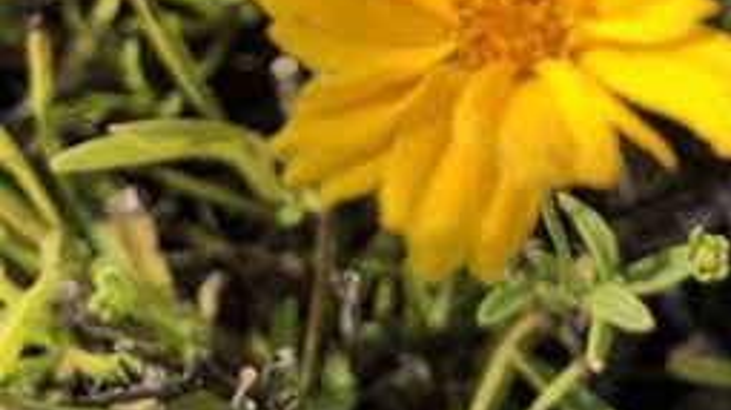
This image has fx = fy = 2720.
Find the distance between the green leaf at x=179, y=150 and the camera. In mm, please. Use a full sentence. The scene depth at the green leaf at x=179, y=150 is 326 mm.
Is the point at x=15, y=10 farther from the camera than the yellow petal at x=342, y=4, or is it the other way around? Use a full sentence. As for the point at x=15, y=10 and the yellow petal at x=342, y=4, the farther away is the point at x=15, y=10.
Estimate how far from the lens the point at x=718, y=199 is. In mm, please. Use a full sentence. The point at x=718, y=199 lies at roughly 391 mm from the camera.
